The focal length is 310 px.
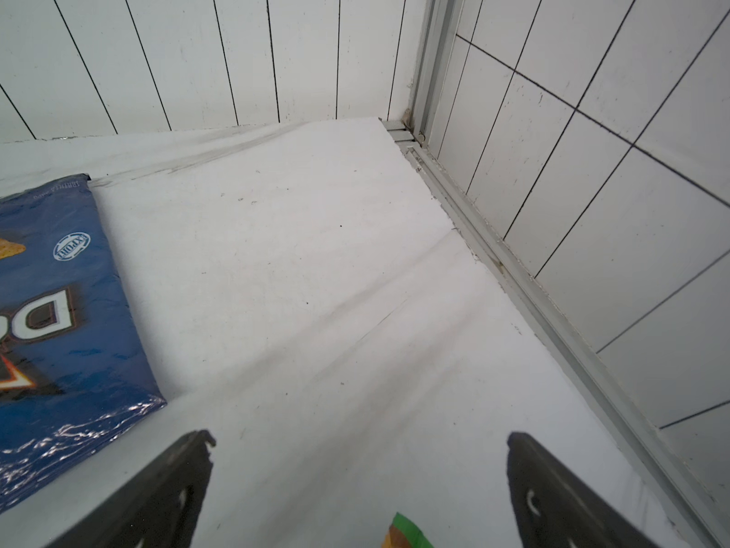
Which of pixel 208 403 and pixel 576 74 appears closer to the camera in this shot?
pixel 208 403

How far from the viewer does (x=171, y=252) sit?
23.1cm

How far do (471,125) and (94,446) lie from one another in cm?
42.3

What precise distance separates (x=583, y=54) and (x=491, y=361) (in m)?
0.238

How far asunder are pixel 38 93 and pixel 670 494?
0.591 m

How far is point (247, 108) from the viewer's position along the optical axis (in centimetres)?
37.3

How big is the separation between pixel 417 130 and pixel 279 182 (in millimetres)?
254

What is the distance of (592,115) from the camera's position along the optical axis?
0.813ft

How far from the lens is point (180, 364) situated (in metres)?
0.179

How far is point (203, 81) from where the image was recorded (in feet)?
1.110

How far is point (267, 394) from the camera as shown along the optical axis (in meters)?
0.174

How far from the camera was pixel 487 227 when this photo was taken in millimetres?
367

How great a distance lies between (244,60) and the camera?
1.118 feet

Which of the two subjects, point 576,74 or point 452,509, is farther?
point 576,74

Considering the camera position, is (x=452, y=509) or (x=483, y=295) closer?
(x=452, y=509)

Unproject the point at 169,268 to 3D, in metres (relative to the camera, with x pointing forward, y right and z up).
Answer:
(0.222, -0.143, 0.004)

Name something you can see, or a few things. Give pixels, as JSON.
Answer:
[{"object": "green packet", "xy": [405, 534]}]

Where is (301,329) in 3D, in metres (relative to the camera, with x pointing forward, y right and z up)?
(0.202, -0.042, -0.034)
